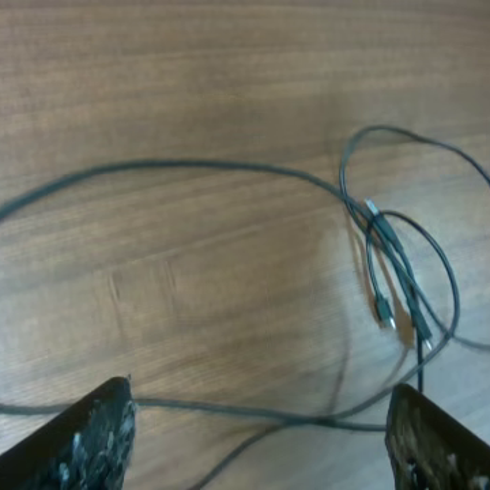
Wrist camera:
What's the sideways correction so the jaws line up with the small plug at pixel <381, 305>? Best guess: 3.5 in right.
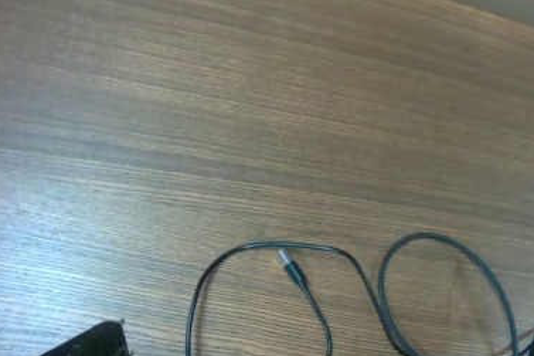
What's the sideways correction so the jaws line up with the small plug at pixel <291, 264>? Best guess: 1.3 in left.
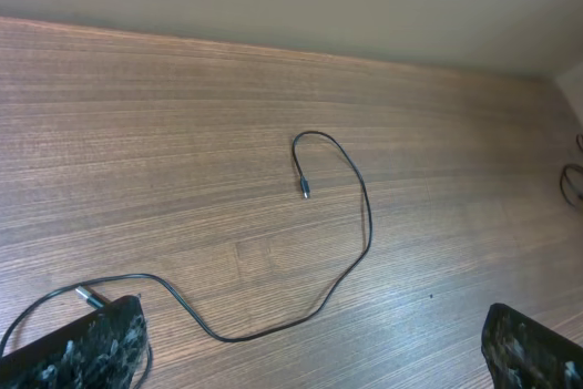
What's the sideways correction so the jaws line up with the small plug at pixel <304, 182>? Best guess: 0.7 in left.
